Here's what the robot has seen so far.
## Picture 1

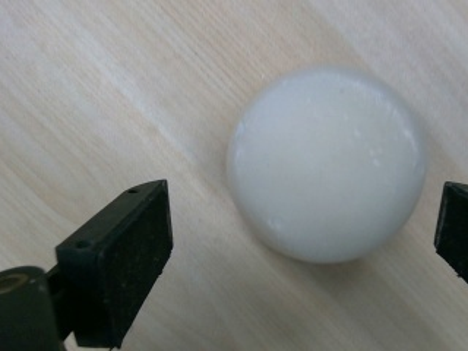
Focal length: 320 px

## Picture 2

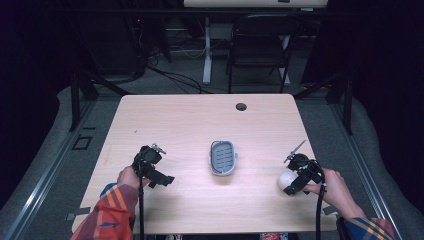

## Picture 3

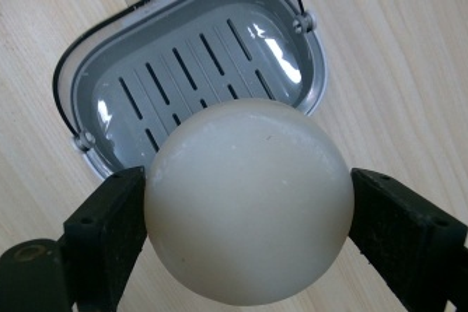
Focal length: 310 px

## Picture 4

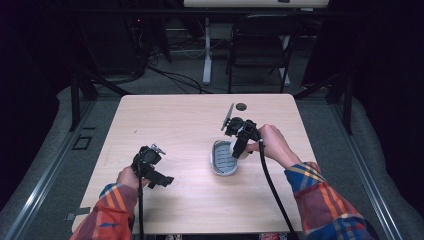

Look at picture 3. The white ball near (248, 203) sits 3.1in from the camera.
